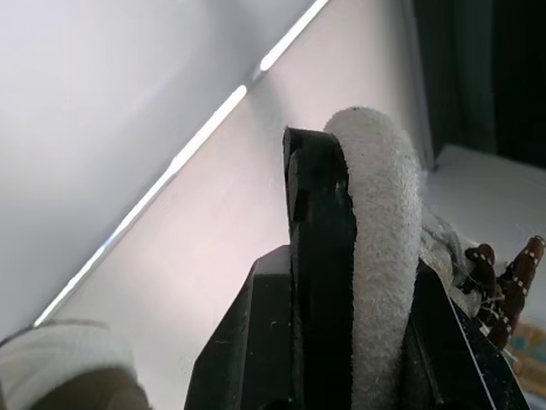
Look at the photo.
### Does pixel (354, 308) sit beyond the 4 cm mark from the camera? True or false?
true

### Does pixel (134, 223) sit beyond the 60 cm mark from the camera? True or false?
true

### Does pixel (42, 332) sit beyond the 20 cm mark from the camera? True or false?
true

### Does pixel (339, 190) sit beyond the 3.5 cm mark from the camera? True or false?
true

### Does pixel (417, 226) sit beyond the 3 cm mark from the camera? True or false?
true

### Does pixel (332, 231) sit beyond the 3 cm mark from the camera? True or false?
true

